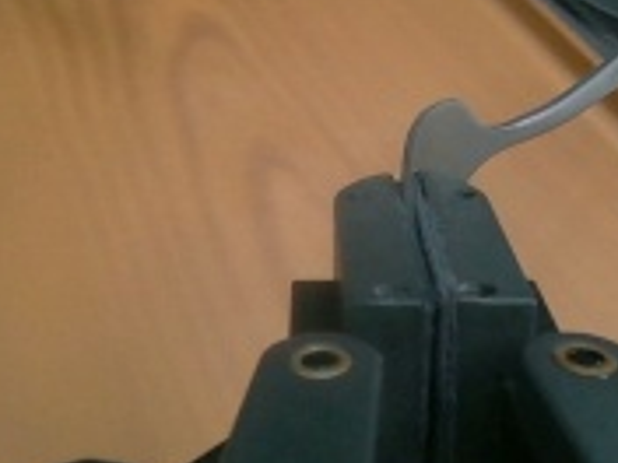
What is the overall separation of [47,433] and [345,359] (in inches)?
6.62

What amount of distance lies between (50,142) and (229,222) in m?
0.08

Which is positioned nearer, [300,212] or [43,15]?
[300,212]

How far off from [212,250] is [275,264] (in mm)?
21

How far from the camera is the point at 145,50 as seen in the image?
297 millimetres

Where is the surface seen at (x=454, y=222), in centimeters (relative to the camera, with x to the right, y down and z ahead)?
(1.8, -0.1, 9.6)

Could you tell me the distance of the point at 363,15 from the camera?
0.990 ft

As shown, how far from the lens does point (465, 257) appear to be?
88 mm

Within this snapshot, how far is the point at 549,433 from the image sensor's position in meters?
0.07

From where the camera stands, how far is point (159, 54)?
0.29 meters

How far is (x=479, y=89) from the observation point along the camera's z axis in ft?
0.91

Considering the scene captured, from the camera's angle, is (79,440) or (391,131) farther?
(391,131)

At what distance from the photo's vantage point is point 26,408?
0.22 meters

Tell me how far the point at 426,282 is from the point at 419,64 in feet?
0.70

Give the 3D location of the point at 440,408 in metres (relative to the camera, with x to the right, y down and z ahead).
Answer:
(0.014, 0.019, 0.081)

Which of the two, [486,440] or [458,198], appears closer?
[486,440]

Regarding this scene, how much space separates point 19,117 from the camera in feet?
0.92
